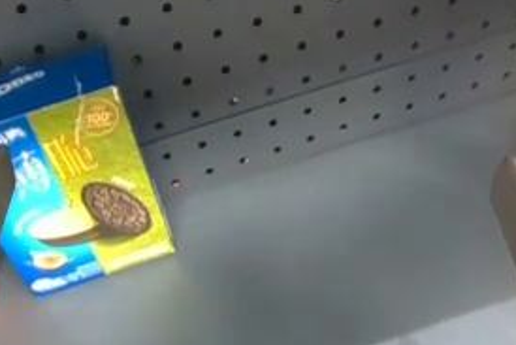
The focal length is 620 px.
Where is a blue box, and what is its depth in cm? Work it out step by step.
Pixel: (83, 229)
Edge pixels: (7, 70), (84, 279)
Size in pixels = sqrt((84 - 7)^2 + (279 - 70)^2) = 223 px
Physical size: about 13.8 cm
Depth = focal length * physical size / size in pixels = 620 * 13.8 / 223 = 38.4 cm
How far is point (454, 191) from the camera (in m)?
0.41
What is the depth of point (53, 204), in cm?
35.4
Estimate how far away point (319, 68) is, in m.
0.40
